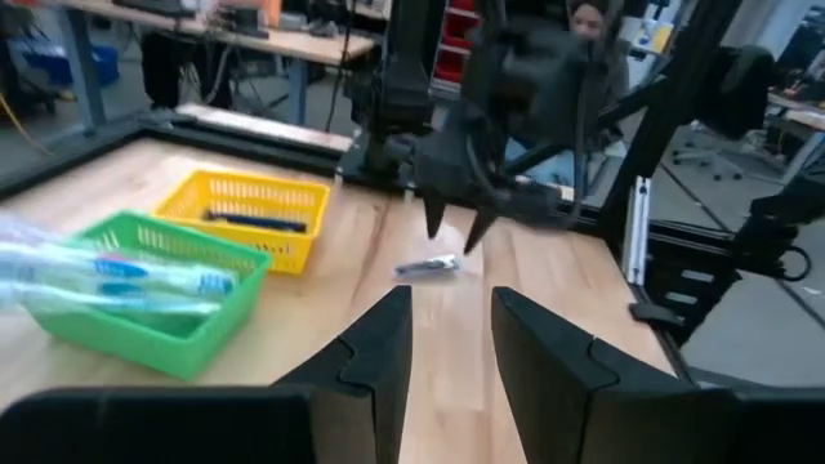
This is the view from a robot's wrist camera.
Input: By how much should the gripper move forward to bring its tips level with the green tray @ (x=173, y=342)? Tell me briefly.
Output: 13.3 centimeters in the pointing direction.
Input: How far do I need to slide sideways to line up with the green tray? Reply in plain English.
Output: 16.9 centimeters to the left to line up with the green tray.
